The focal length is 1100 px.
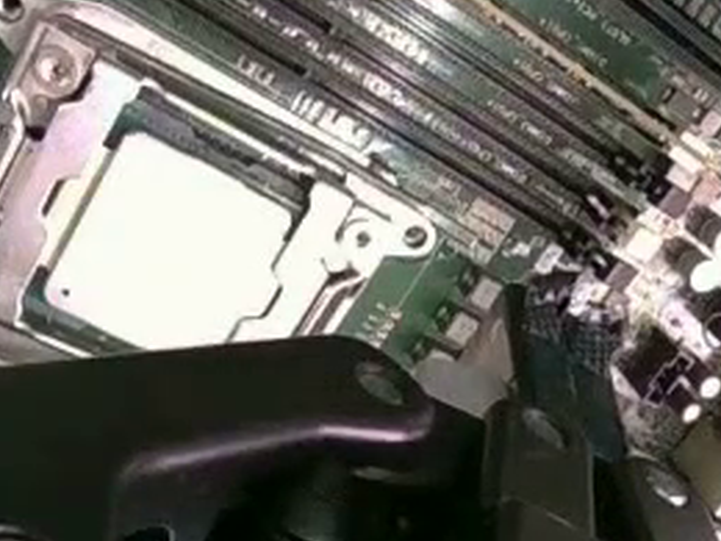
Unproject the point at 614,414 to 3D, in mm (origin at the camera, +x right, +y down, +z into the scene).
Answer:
(31, 18, 133)

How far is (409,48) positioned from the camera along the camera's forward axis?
23.4 cm

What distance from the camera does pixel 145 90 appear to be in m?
0.225

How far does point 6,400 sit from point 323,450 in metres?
0.029

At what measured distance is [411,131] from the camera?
24.1cm

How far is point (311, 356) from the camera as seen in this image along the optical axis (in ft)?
0.372

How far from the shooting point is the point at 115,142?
22.7cm

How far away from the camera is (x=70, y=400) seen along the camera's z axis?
0.301 ft

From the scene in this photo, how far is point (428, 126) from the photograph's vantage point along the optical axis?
24.1 centimetres

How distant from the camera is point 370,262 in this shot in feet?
0.809

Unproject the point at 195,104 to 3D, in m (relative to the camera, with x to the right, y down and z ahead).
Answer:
(-0.033, -0.033, 0.230)

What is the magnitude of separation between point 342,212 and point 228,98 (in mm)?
33

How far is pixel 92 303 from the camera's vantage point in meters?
0.235

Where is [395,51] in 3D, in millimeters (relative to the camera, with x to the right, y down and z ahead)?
(8, -44, 233)
